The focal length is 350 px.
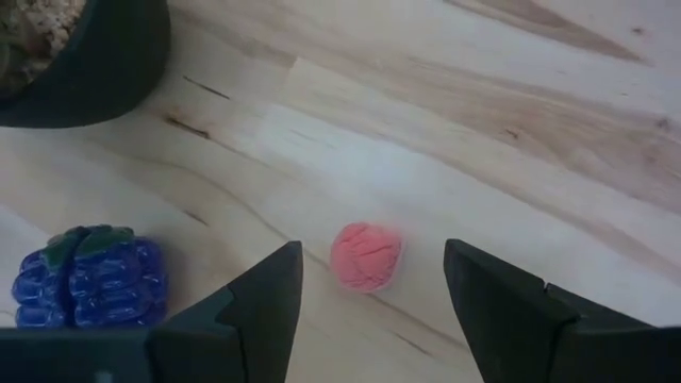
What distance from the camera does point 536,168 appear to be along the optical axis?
0.134 meters

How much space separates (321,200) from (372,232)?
0.100 ft

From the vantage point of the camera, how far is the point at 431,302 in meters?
0.136

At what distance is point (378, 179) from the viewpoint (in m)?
0.145

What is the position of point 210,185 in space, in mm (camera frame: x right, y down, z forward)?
(-61, -4, 159)

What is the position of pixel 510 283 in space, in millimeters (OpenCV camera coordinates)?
(36, 19, 74)

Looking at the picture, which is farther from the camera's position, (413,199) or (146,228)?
(146,228)

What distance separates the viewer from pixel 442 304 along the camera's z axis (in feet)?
0.445

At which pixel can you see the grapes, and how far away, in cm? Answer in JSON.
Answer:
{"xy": [92, 278], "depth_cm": 11.9}

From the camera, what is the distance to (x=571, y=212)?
130mm

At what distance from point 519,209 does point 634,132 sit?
0.165 ft

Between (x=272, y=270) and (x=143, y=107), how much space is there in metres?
0.135

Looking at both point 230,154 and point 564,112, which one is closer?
point 564,112

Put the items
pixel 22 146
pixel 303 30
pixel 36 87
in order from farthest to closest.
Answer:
1. pixel 22 146
2. pixel 303 30
3. pixel 36 87

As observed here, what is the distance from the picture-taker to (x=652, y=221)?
12.5 cm

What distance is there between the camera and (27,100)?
0.115 meters

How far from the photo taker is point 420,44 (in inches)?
5.80

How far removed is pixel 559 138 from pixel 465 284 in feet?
0.266
